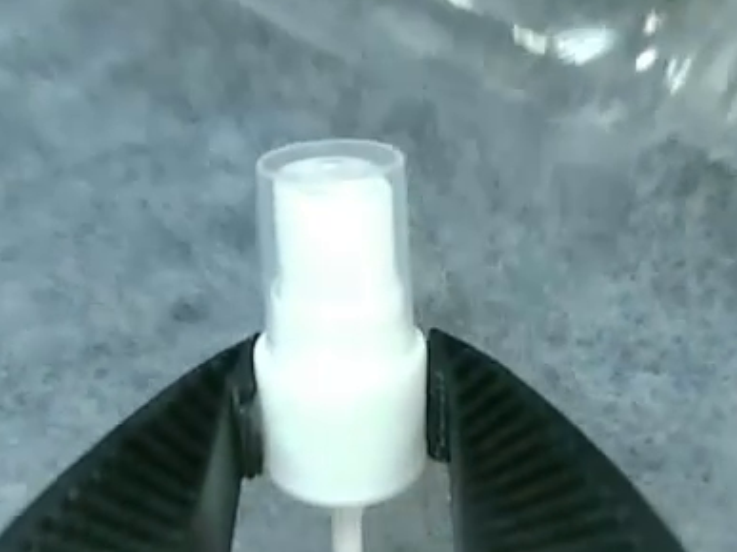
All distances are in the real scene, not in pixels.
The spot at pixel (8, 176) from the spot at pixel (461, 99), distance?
about 0.076 meters
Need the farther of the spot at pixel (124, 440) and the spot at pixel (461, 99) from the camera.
the spot at pixel (461, 99)
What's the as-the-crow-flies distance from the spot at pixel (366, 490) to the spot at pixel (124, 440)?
about 0.035 meters
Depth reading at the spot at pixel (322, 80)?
about 0.135 meters
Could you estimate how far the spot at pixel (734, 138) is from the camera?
about 0.135 meters
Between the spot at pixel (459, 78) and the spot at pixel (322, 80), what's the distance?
about 0.022 meters
